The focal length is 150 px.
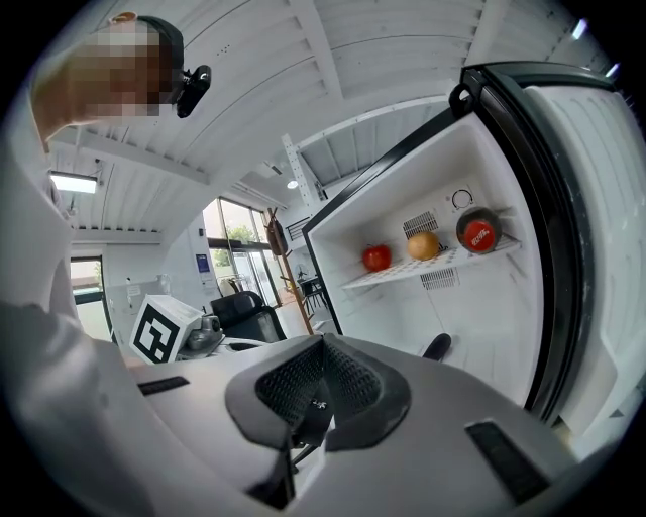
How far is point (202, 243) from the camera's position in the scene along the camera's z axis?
9.980 feet

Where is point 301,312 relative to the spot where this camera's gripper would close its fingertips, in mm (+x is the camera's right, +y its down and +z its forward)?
(-151, 328, 927)

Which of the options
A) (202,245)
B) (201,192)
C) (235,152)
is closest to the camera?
(235,152)

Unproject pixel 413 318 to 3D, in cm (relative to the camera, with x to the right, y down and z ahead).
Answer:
(27.4, 18.4, 41.0)

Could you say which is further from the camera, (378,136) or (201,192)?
(201,192)

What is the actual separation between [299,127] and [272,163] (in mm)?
3275

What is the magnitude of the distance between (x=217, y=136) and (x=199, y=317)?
6.571ft

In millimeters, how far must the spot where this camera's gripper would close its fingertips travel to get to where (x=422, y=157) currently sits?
236

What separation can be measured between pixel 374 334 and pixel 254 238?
5591 mm

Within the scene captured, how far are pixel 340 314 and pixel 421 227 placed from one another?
0.985ft

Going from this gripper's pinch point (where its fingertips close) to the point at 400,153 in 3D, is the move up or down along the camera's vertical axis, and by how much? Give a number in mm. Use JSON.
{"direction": "up", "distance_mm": 192}

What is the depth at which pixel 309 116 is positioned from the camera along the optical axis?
4.228ft

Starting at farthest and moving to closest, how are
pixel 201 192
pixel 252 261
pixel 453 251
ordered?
1. pixel 252 261
2. pixel 201 192
3. pixel 453 251

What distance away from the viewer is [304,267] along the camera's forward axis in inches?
234.25

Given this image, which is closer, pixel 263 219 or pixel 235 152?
pixel 235 152

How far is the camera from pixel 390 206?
0.342m

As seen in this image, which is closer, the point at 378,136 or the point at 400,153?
the point at 400,153

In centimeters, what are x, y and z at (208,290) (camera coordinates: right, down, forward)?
(-252.3, 69.6, 283.9)

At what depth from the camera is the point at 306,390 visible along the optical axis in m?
0.079

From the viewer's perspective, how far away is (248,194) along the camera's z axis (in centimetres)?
485.7

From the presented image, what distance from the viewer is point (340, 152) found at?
928 millimetres

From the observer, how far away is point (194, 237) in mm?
2864

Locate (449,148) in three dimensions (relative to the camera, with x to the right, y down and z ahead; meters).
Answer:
(0.164, -0.143, 0.139)

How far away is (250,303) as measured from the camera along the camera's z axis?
89.4 centimetres

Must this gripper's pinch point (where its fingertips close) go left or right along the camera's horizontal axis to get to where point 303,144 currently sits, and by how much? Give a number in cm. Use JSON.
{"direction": "left", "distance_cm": 11.1}

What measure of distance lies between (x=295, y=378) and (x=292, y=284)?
0.993 m

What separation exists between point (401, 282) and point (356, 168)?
115.3 centimetres
